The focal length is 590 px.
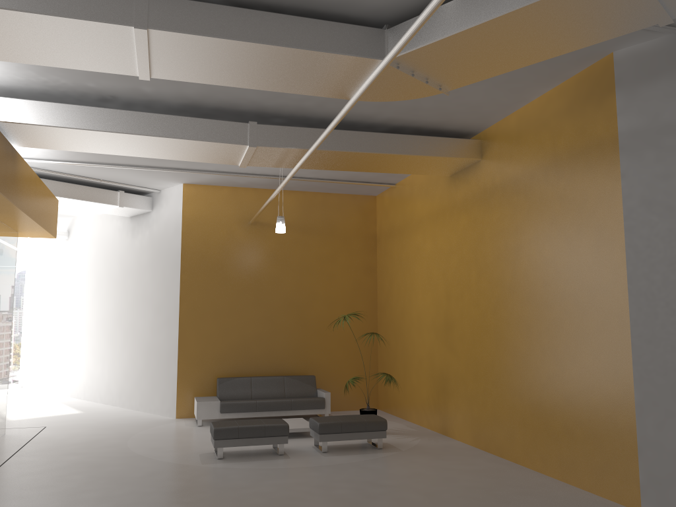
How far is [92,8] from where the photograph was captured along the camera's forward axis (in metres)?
4.60

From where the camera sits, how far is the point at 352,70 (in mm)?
5490

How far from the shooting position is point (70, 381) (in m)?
14.3

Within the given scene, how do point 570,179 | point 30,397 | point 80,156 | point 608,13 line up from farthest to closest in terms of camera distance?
1. point 30,397
2. point 80,156
3. point 570,179
4. point 608,13

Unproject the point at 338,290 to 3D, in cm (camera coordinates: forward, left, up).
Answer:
(1215, -1, -76)

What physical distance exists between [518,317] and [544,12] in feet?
13.2

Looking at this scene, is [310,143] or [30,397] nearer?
[310,143]

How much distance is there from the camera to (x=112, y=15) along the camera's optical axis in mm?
4635

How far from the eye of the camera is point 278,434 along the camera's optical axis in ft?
25.7

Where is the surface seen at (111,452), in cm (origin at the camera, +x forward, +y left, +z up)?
(806, 312, -274)

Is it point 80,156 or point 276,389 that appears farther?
point 276,389

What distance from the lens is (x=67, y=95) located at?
7079 mm

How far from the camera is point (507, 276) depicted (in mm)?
7685

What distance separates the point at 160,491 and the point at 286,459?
6.17ft

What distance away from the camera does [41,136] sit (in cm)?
718

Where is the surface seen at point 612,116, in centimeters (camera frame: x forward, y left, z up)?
(596, -279, 139)

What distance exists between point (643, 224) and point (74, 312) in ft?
42.8

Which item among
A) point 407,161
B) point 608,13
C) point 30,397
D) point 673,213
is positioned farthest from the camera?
point 30,397

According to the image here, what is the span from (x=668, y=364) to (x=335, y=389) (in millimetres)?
7403

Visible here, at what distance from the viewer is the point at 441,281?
31.2ft

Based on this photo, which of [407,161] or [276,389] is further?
[276,389]

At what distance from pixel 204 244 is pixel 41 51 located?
6.58 m

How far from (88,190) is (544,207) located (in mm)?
8483
